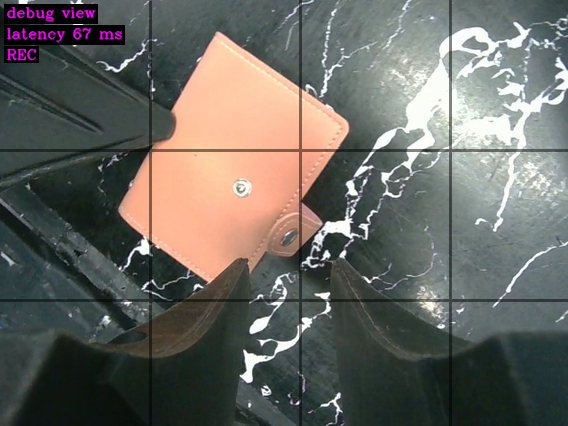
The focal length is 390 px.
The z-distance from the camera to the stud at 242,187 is 18.2 cm.
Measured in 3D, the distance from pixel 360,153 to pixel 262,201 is 5.2 cm.
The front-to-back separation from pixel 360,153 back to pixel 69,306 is 6.3 cm.
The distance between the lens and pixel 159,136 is 18.0 cm.
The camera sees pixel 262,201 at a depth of 18.1 cm.
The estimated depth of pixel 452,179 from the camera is 17.8 cm.
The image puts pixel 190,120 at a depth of 18.1 cm.
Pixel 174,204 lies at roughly 19.1 cm from the camera.
